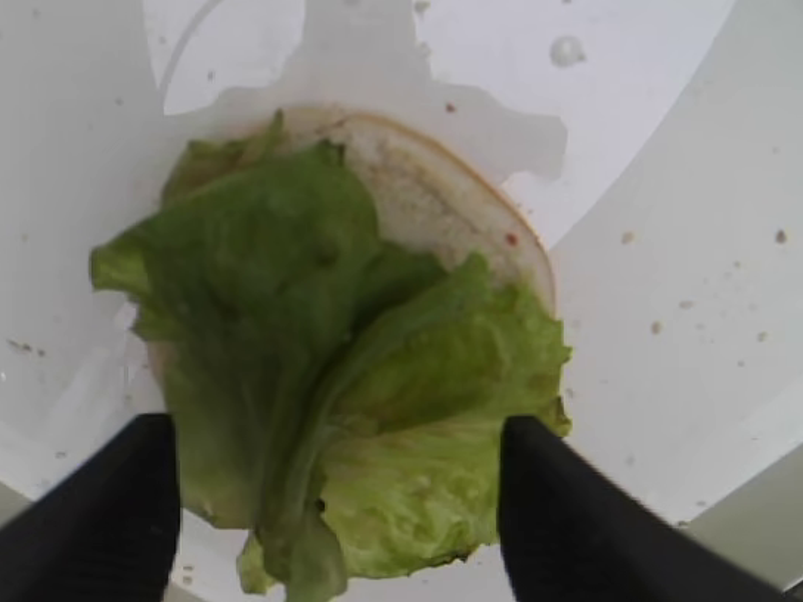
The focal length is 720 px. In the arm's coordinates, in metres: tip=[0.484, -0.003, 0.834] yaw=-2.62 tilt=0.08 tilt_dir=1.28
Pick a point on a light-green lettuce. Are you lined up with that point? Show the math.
Light-green lettuce: pixel (337, 385)
Where the gripper would land: (344, 412)
Error right in the image ≈ -0.002 m
Error up in the image ≈ 0.007 m
Image right, in the arm's axes = (cos(yaw), sin(yaw)) = (cos(-2.62), sin(-2.62)) = (-0.867, -0.498)
Image up, in the arm's axes = (-sin(yaw), cos(yaw)) = (0.498, -0.867)
Move = error right × image right + error up × image up = -0.002 × (-0.867, -0.498) + 0.007 × (0.498, -0.867) = (0.005, -0.005) m
Goal = tip + move = (0.484, -0.003) + (0.005, -0.005) = (0.489, -0.008) m
Length of the move = √(0.005² + (-0.005)²) = 0.007 m
Lined up (within 0.02 m)? 0.007 < 0.02, so yes
